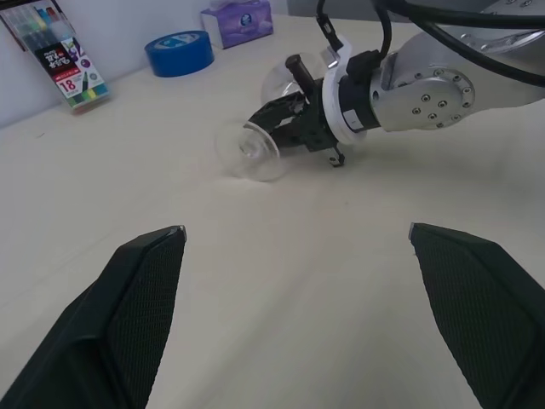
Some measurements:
Which one is more in the foreground, the surface at (324, 80) or the surface at (427, 250)?
Answer: The surface at (427, 250)
Compute the norm of the vector from the surface at (324, 80) to the surface at (363, 78).
Answer: 3.2 cm
What is the distance between the surface at (427, 250) and the surface at (306, 247), measured point to point?
Answer: 17.1 cm
